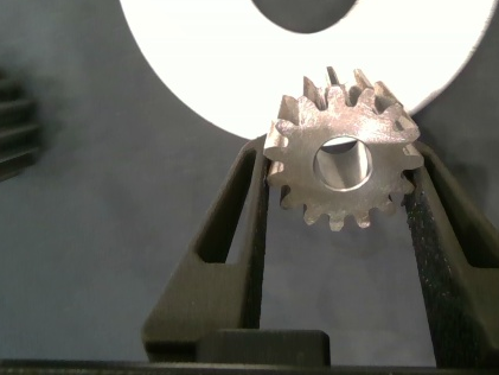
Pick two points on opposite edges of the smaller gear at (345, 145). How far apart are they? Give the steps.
Real span ≈ 4.2 cm
Edge pixels: (281, 204), (397, 100)
Apparent span = sqrt((397 - 281)^2 + (204 - 100)^2) = 156 px
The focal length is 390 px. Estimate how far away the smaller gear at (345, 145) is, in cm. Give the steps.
Distance = focal length * real span / apparent span = 390 * 4.2 / 156 = 10.5 cm
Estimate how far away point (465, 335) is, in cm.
7.1
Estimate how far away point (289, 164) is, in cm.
10.3
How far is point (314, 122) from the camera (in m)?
0.10
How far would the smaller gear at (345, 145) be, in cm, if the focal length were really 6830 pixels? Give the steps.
Distance = focal length * real span / apparent span = 6830 * 4.2 / 156 = 183.9 cm
